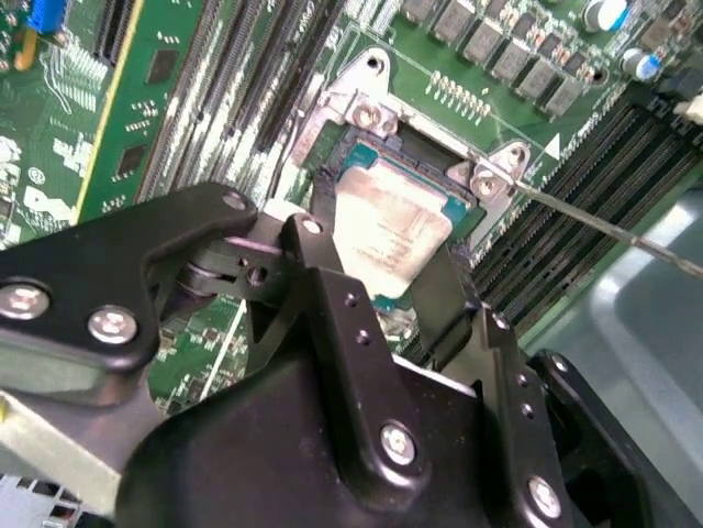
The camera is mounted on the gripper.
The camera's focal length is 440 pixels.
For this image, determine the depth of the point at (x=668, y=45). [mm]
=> around 128 mm
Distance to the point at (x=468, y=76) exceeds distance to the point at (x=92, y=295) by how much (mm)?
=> around 69 mm
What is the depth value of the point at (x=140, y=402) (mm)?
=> around 64 mm
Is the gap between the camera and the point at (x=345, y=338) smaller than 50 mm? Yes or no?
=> no
